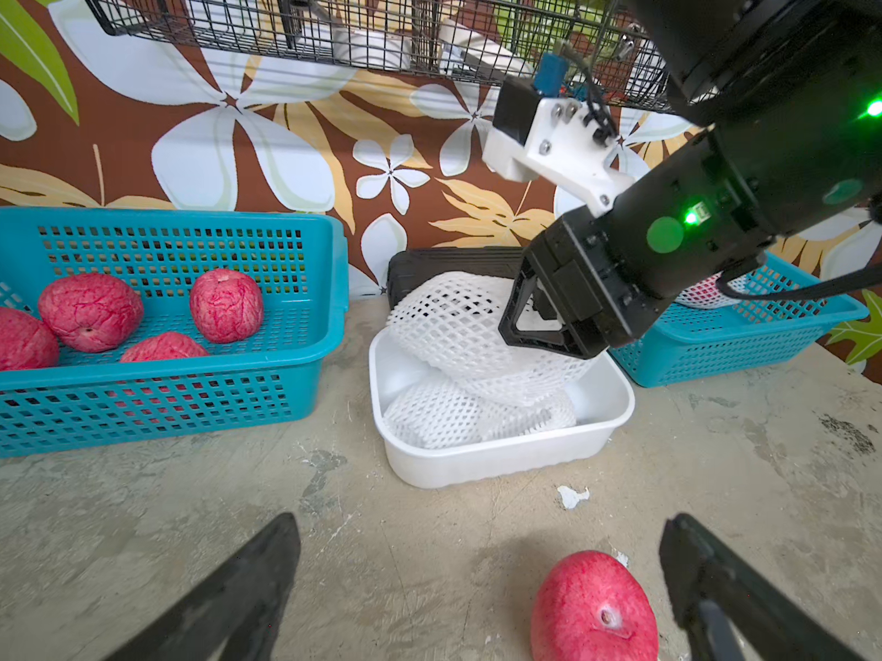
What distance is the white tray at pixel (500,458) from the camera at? Approximately 30.9 centimeters
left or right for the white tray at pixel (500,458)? Right
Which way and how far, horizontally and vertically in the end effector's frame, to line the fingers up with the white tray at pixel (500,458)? Right by 1.4 centimeters and down by 14.4 centimeters
